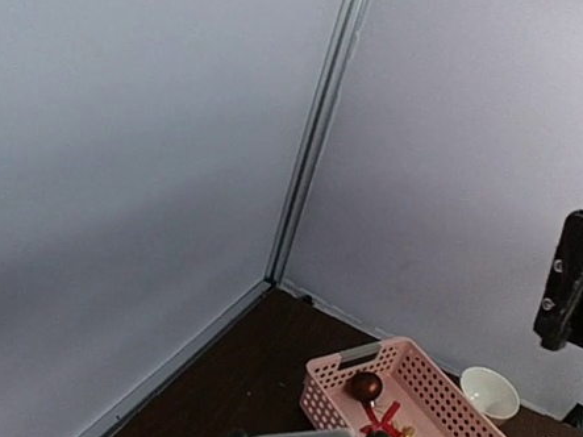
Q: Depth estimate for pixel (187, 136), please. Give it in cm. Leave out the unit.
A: 47.6
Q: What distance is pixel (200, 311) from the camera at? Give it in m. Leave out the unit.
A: 0.693
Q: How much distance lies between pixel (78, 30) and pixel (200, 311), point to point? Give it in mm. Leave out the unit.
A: 500
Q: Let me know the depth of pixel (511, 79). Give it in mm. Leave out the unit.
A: 629
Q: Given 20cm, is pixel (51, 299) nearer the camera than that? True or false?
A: False.
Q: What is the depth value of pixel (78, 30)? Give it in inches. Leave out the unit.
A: 11.2
